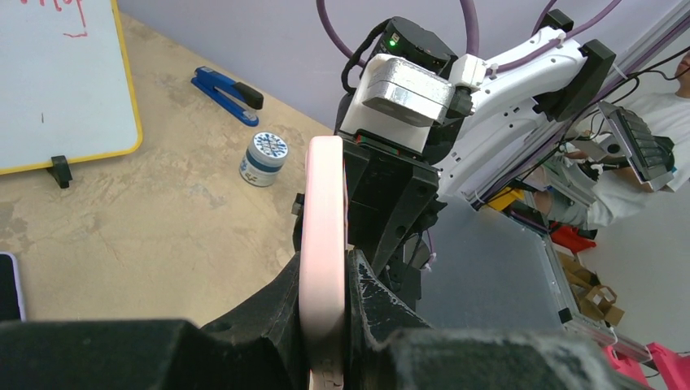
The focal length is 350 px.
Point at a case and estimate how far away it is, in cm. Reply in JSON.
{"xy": [325, 236], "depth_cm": 9.9}
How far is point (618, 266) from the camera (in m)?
2.622
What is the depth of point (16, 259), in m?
0.359
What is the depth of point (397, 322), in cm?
3.4
